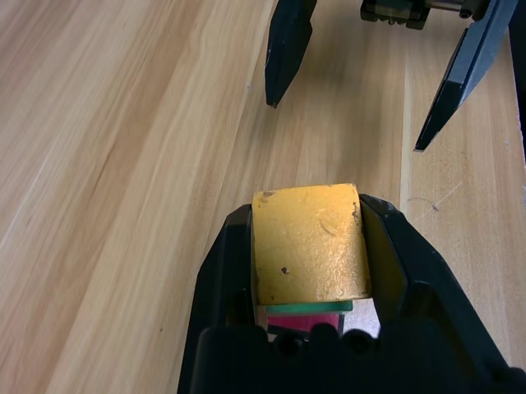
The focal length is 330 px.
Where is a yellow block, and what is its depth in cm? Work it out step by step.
Position in the image: (309, 242)
Opposite edges: (304, 187), (314, 301)
Size in the image = √((314 - 304)² + (301 - 187)²) = 114 px
Physical size ≈ 4.1 cm
Distance = focal length · physical size / size in the image = 330 · 4.1 / 114 = 11.9 cm
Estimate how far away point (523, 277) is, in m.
0.222
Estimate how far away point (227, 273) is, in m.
0.088
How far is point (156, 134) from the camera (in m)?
0.289
